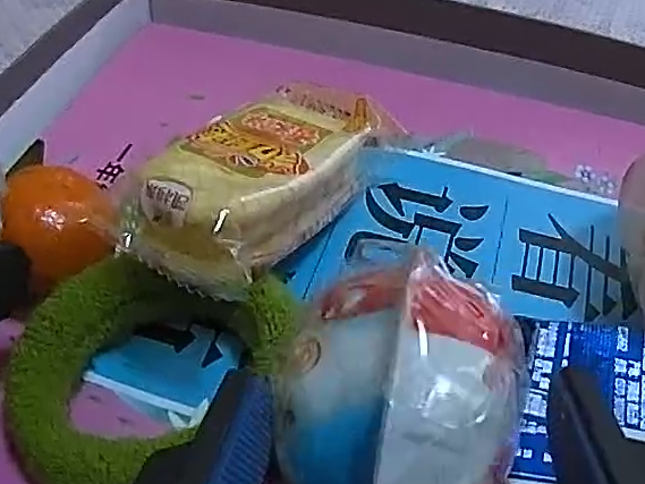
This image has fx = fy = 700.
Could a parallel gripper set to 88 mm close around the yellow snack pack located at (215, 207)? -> Yes
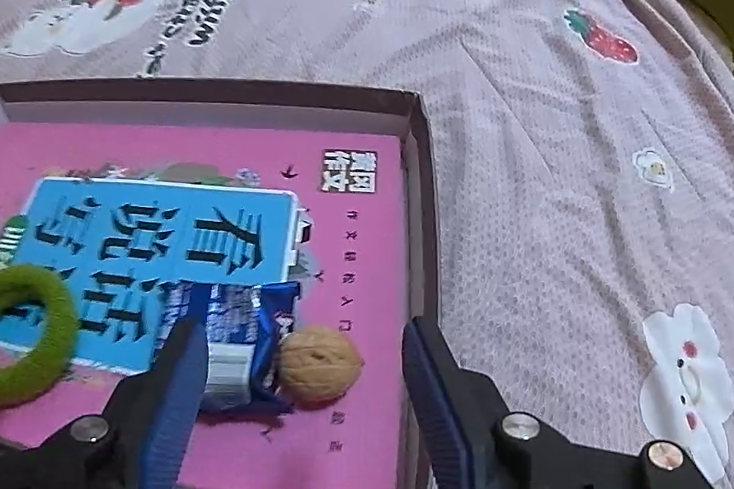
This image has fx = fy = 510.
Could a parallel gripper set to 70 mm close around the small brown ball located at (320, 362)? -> Yes
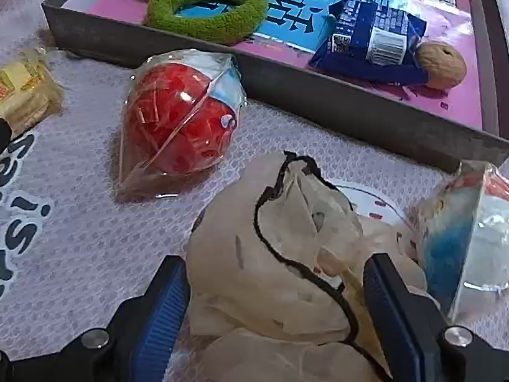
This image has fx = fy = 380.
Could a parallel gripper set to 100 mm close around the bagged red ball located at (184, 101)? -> Yes
